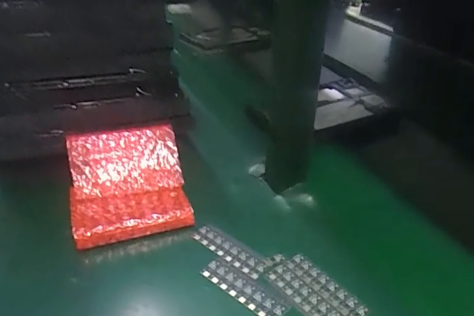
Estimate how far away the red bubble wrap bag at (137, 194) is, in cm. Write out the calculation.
Endpoints: (69, 194), (181, 169)
Actual span ≈ 13.3 cm
Apparent span = sqrt((181 - 69)^2 + (194 - 169)^2) = 115 px
Focal length ≈ 400 px
Depth = focal length * actual span / apparent span = 400 * 13.3 / 115 = 46.3 cm
